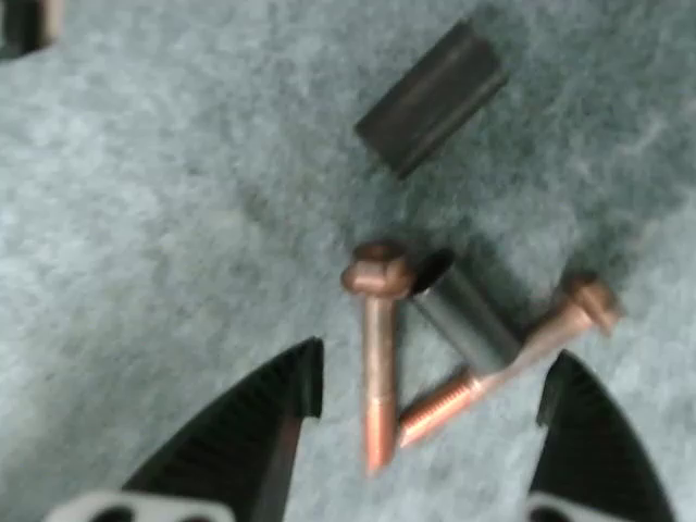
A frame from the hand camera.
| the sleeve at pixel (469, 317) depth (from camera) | 0.134 m |
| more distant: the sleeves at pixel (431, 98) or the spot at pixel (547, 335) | the spot at pixel (547, 335) |
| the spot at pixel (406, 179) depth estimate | 0.134 m |
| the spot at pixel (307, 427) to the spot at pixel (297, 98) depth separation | 0.031 m |
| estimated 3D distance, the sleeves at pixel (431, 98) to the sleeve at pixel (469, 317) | 0.058 m |
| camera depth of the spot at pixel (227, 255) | 0.138 m |
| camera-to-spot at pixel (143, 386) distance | 0.149 m |
